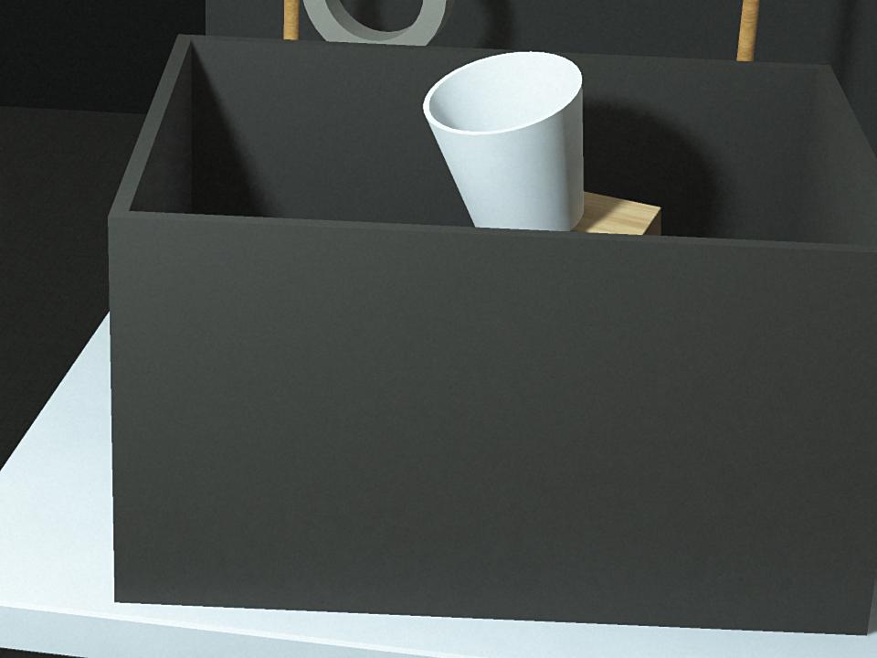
Measure the straight-line distance from the point at (536, 454) to the cup at pixel (521, 157). (Unit: cm) Reply in plain English. About 17.2cm.
What is the Euclidean distance between the point at (819, 632) and the point at (280, 402) in cm? Reply in plain English. Straight line: 31.4cm.
Compute the depth of the point at (819, 632) in camera coordinates. (Unit: cm) Reply in plain English. I'd say 117.4cm.
Measured from the camera, is the point at (36, 347) farther than the cup at pixel (521, 157)? Yes.
So which is further, the point at (280, 402) or the point at (382, 217)? Reply in plain English. My answer is the point at (382, 217).
From where this photo was taken, how far away is the point at (405, 407) in cm? Reply in plain English. I'd estimate 111.9cm.
need distance the point at (405, 407) to the point at (382, 217)
(Unit: cm) Reply in plain English. I'd say 29.2cm.
distance camera the point at (536, 454)
(Unit: cm) Reply in plain English. It's about 113.0cm away.
